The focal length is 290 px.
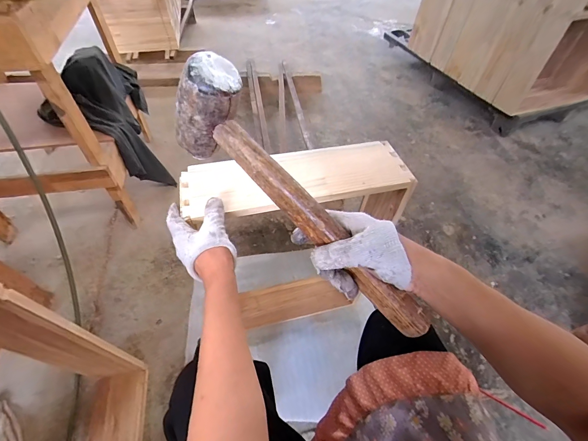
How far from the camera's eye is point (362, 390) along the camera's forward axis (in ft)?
1.60

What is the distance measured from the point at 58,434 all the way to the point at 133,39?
1.79m

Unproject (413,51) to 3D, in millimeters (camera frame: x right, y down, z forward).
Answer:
(786, -1112, 1874)

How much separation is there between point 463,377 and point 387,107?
1.36 meters

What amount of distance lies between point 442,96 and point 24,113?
1990 mm

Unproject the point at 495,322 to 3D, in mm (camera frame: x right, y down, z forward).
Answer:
(198, 100, 281)

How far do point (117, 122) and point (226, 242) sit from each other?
80.1 cm

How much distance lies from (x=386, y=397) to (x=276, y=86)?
1.50 metres

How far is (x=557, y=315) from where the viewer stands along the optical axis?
40.14 inches

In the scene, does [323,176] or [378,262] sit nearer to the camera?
[378,262]

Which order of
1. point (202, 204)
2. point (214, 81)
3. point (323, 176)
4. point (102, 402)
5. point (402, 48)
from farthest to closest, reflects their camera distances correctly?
point (402, 48)
point (102, 402)
point (323, 176)
point (202, 204)
point (214, 81)

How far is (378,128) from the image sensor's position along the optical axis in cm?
150.1

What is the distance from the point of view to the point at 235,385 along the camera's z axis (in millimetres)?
300

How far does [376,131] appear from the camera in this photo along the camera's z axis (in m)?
1.50

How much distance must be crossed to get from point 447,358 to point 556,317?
897 millimetres

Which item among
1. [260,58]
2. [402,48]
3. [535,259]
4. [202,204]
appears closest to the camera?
[202,204]

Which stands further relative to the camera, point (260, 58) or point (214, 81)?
point (260, 58)

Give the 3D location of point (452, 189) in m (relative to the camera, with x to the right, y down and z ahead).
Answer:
(0.696, -0.134, 1.256)

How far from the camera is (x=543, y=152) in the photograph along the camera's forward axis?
1667 millimetres

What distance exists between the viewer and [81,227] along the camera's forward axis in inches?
41.22

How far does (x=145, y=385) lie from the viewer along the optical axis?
0.76 meters

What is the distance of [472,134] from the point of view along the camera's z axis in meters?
1.62

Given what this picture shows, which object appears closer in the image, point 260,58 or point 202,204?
point 202,204
